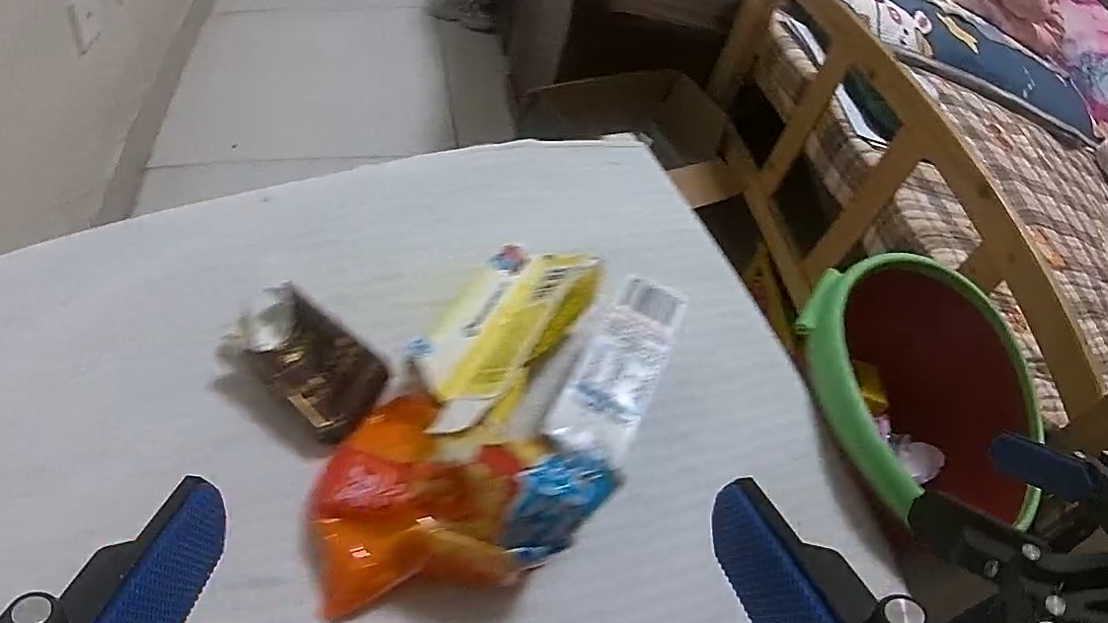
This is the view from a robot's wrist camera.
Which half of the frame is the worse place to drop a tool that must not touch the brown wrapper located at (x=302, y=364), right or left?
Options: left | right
left
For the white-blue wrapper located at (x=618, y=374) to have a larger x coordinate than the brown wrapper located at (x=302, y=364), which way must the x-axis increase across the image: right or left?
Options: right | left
right
